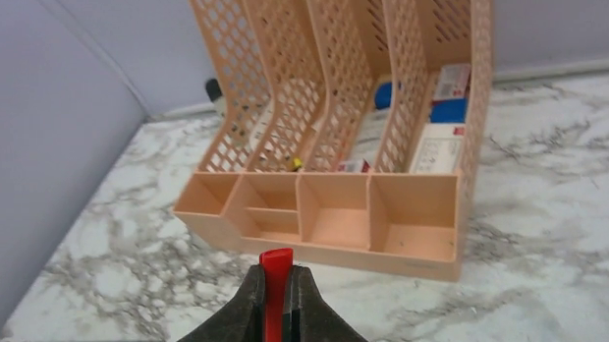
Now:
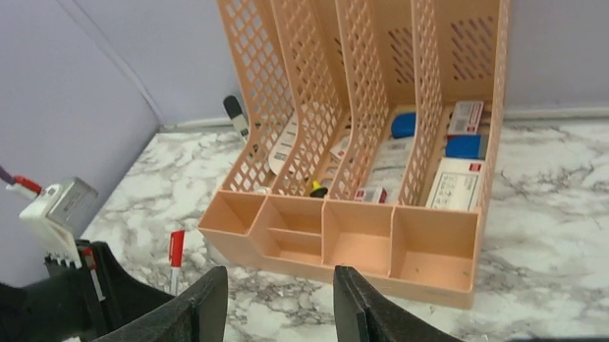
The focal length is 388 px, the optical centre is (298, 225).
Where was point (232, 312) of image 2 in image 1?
[213, 297]
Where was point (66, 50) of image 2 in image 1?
[42, 42]
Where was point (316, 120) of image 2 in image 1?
[295, 95]
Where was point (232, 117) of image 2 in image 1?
[213, 100]
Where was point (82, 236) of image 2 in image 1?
[70, 230]
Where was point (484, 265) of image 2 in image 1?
[472, 234]
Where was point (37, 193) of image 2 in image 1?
moved
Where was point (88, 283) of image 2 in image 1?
moved
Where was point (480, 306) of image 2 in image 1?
[468, 277]
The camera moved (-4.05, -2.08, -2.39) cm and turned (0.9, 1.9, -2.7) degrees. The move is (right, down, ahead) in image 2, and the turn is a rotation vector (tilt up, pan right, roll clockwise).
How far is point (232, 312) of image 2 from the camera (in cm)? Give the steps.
In image 1: (213, 297)
Lens distortion: small
With the camera's turn undone = (213, 297) rotated by (-0.9, -1.9, 2.7) degrees = (196, 299)
Shift in x = 196 - 232 = -36 px
Pixels from centre = 196 - 298 = -102 px
Depth = (focal length * move right - pixels from centre * move ahead) / shift = (388 * (-4.05) - (-102) * (-2.39)) / (-36) = (-1571.4 - 243.78) / (-36) = -1815.18 / (-36) = 50.4 cm
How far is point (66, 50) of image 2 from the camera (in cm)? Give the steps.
In image 1: (42, 42)
Lens distortion: small
With the camera's turn undone = (42, 42) rotated by (-0.9, -1.9, 2.7) degrees = (34, 33)
Shift in x = 34 - 66 = -32 px
Pixels from centre = 34 - 298 = -264 px
Depth = (focal length * move right - pixels from centre * move ahead) / shift = (388 * (-4.05) - (-264) * (-2.39)) / (-32) = (-1571.4 - 630.96) / (-32) = -2202.36 / (-32) = 68.8 cm
